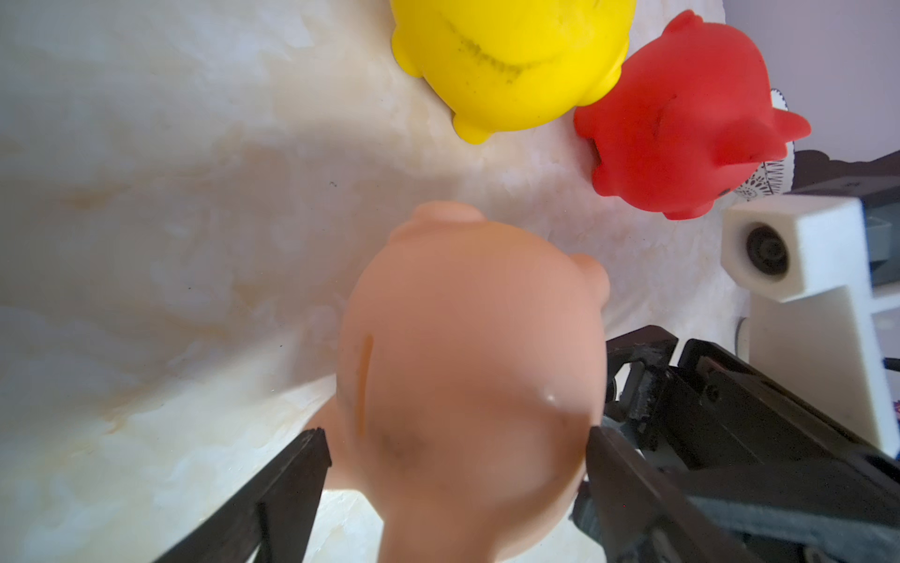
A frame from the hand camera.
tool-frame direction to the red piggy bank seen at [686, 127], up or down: up
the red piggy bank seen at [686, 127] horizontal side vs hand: right
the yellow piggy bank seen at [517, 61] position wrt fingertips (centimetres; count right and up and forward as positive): 2.6, 10.1, 8.7
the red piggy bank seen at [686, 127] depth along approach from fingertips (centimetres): 14.6
